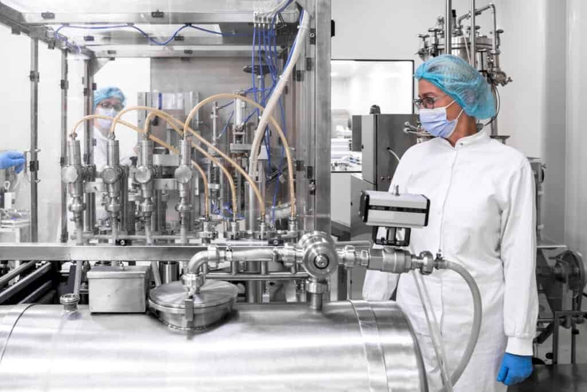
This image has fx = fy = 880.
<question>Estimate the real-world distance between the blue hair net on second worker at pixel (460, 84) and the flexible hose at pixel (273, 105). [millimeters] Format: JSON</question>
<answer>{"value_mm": 713}</answer>
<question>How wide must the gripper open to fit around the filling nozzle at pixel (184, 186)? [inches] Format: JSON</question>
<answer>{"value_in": 2.0}</answer>
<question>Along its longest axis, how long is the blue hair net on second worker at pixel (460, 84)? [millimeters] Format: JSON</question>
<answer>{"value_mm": 297}</answer>
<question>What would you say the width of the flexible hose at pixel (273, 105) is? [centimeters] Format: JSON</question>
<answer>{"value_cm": 3.4}</answer>
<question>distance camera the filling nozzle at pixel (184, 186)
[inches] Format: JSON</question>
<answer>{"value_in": 132.2}</answer>
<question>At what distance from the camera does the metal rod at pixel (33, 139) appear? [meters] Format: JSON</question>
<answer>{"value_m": 3.579}</answer>
